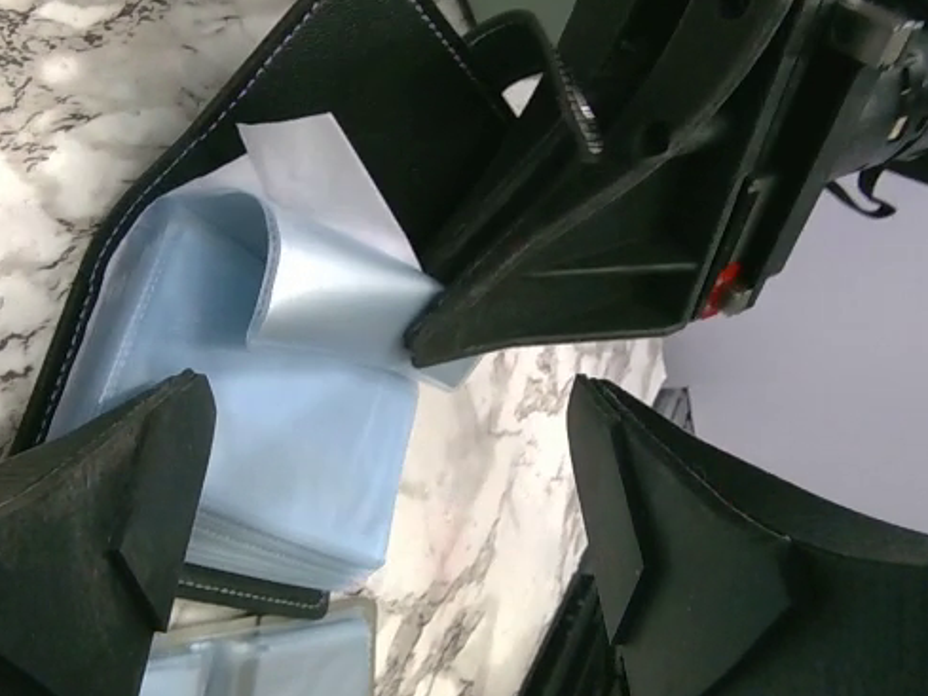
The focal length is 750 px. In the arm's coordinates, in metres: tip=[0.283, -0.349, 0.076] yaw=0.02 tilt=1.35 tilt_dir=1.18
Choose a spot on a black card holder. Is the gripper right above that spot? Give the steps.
Black card holder: at (365, 50)
Spot straight below the gripper: (248, 404)
Error right in the image ≈ -0.003 m
Error up in the image ≈ 0.077 m
Image right, in the arm's axes = (cos(yaw), sin(yaw)) = (cos(0.02), sin(0.02)) = (1.000, 0.020)
Image up, in the arm's axes = (-sin(yaw), cos(yaw)) = (-0.020, 1.000)
Move = error right * image right + error up * image up = -0.003 * (1.000, 0.020) + 0.077 * (-0.020, 1.000) = (-0.005, 0.077) m
New position = tip + move = (0.283, -0.349) + (-0.005, 0.077) = (0.278, -0.272) m
Length of the move = sqrt((-0.005)^2 + 0.077^2) = 0.077 m
Lined up (within 0.02 m)? 0.077 >= 0.02, so no
